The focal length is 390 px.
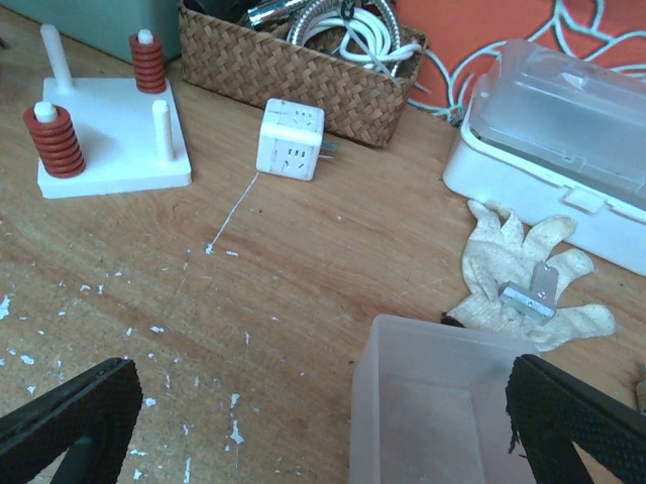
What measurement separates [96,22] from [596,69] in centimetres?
54.0

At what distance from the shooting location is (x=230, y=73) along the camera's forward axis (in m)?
0.433

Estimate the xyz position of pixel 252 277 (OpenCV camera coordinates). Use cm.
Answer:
(-5.4, 3.0, 31.6)

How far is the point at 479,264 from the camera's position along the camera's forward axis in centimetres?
36.4

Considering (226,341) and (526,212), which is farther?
(526,212)

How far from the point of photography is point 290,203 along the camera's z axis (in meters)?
0.379

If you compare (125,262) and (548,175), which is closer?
(125,262)

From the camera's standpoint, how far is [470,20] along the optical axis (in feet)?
1.611

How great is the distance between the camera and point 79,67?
17.40 inches

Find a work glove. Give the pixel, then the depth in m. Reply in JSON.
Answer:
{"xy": [525, 273], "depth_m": 0.380}

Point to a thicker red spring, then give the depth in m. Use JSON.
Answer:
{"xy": [54, 141], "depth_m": 0.291}

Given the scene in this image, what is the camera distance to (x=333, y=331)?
0.990 feet

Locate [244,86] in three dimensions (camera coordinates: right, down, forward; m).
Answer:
(-0.084, -0.173, 0.438)

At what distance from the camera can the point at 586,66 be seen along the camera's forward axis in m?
0.406

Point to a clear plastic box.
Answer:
[444,404]

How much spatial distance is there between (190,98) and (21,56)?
187 millimetres

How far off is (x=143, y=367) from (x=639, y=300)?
466 millimetres

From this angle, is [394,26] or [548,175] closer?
[548,175]

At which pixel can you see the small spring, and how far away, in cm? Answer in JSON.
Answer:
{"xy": [147, 63], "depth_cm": 39.0}

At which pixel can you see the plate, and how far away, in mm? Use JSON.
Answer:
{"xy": [112, 166], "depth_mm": 339}

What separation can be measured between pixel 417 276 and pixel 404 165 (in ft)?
0.518

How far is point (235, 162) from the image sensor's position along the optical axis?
0.398 metres

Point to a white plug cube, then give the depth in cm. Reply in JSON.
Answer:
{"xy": [291, 139], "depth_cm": 35.8}
